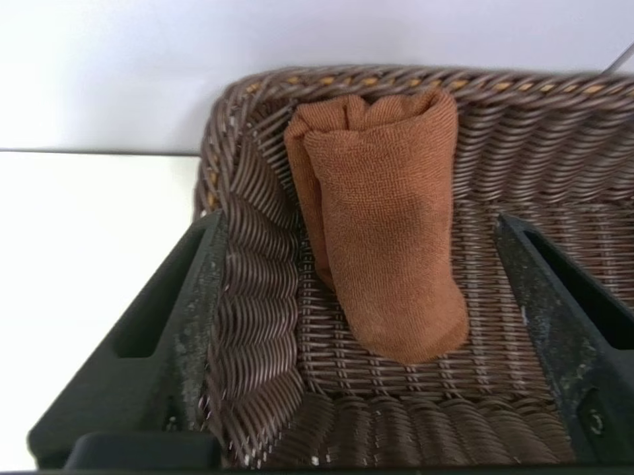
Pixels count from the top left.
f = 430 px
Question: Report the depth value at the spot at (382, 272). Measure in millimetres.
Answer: 191 millimetres

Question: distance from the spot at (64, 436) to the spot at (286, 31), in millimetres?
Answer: 169 millimetres

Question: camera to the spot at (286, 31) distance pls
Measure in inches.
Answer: 7.2 inches

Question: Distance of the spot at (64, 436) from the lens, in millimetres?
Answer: 67 millimetres

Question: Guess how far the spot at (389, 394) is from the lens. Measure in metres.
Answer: 0.263 metres

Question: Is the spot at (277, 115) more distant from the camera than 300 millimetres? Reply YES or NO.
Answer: NO

